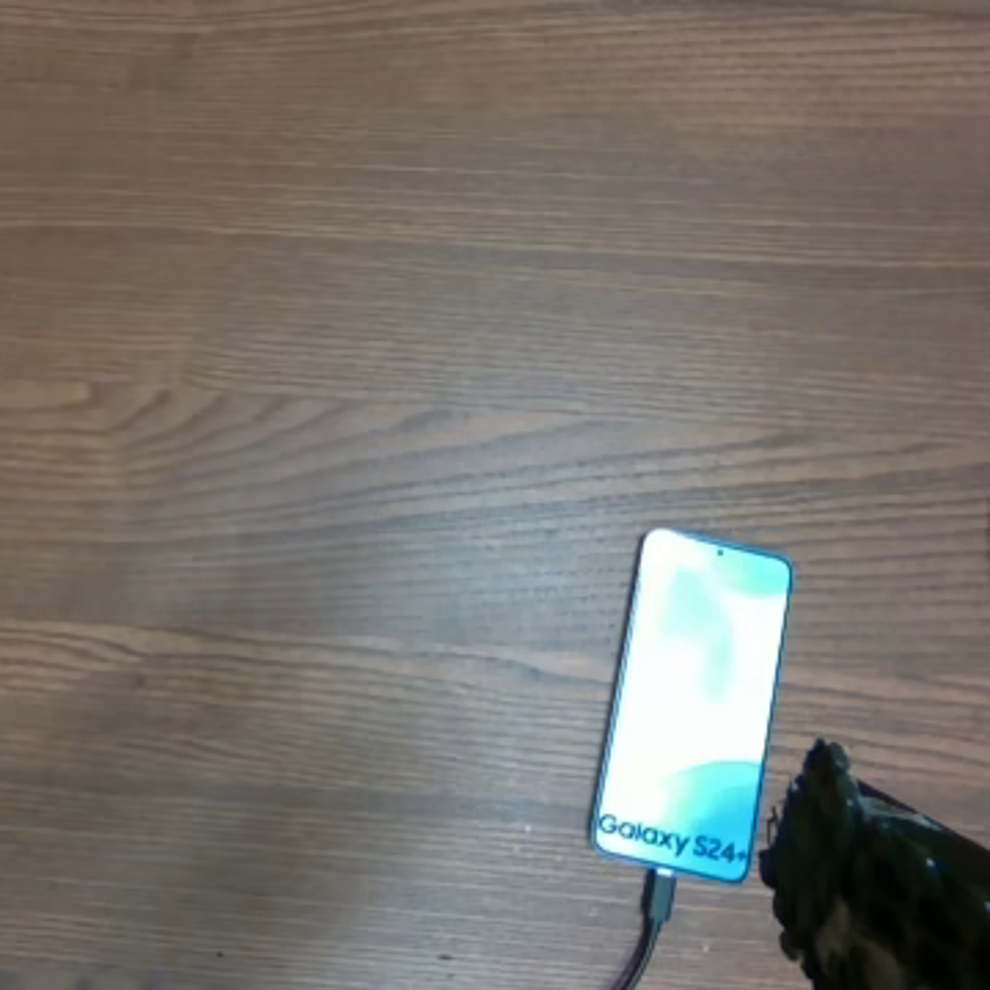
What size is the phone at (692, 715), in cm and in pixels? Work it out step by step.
Actual span ~ 15.8 cm
Edges: (666, 868), (722, 543)
Span in the image = sqrt((722 - 666)**2 + (868 - 543)**2) = 330 px
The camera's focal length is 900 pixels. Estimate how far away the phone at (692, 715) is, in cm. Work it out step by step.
Distance from the camera = focal length * actual span / span in the image = 900 * 15.8 / 330 = 43.1 cm
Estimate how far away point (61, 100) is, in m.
0.495
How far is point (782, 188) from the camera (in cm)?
49.0
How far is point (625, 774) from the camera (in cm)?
42.5
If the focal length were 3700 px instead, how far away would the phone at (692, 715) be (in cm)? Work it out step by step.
Distance from the camera = focal length * actual span / span in the image = 3700 * 15.8 / 330 = 177.2 cm
